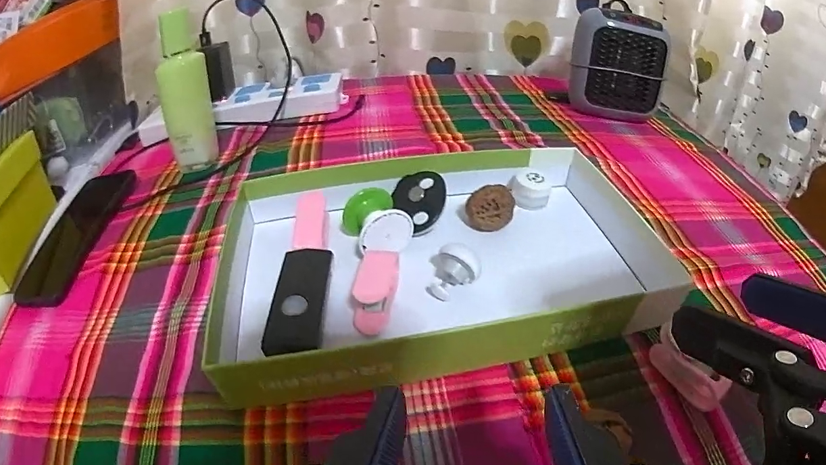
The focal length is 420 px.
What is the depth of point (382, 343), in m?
0.16
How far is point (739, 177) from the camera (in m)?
0.39
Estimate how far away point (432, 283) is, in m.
0.23
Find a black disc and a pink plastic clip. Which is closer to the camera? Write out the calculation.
Black disc: at (420, 194), depth ≈ 24.8 cm
Pink plastic clip: at (378, 271), depth ≈ 20.4 cm
Compare the depths: 20.4 < 24.8
Closer: pink plastic clip
